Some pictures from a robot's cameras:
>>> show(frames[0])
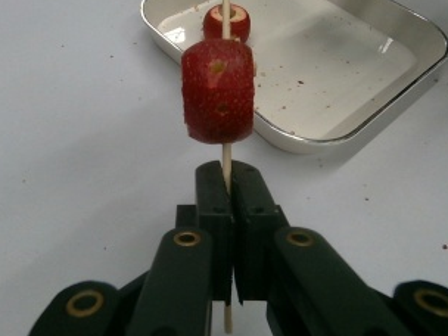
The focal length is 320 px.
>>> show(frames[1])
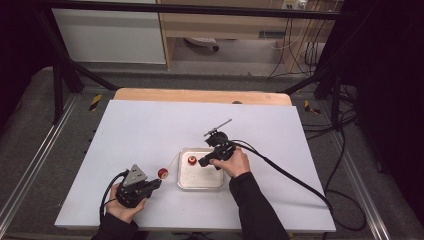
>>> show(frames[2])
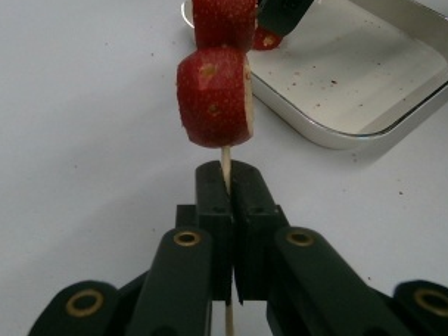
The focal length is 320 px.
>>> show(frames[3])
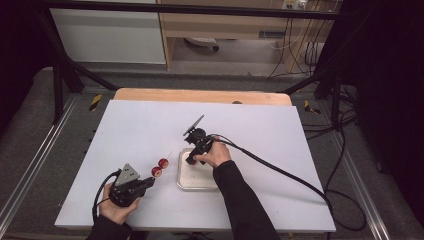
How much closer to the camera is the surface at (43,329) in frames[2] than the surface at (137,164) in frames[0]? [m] 0.102 m
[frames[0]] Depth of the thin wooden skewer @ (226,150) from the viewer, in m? 0.089 m
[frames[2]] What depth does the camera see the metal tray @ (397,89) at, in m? 0.207 m
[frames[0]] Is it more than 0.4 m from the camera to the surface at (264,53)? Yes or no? no
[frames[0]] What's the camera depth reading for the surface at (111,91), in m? 0.173 m
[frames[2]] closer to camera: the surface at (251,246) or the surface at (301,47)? the surface at (251,246)
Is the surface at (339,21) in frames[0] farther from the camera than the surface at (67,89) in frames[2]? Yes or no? yes
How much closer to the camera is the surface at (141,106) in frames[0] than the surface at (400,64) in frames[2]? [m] 0.051 m
